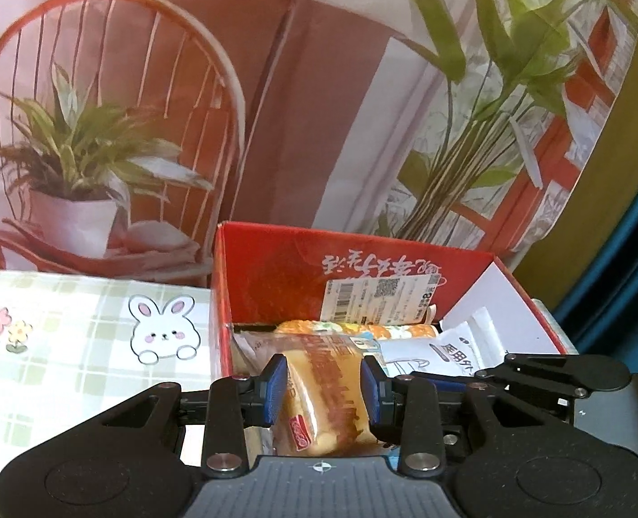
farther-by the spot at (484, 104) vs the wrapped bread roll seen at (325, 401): 16.9cm
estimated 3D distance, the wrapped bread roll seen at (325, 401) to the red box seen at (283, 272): 12.7cm
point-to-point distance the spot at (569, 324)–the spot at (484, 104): 59.7cm
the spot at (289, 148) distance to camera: 35.6cm
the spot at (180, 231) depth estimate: 39.2cm
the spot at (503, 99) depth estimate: 34.8cm
